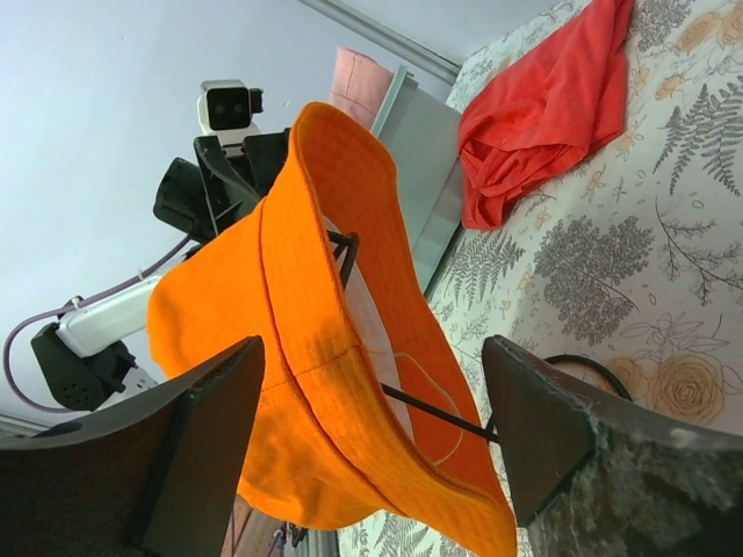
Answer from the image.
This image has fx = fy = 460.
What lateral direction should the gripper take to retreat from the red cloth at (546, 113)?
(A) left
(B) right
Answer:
A
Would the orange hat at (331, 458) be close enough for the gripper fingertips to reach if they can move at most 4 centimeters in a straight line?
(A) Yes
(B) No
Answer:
B
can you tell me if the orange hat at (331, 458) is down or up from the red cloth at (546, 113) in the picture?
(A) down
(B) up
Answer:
A
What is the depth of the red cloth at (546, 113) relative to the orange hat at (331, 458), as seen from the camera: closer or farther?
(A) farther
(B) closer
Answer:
A
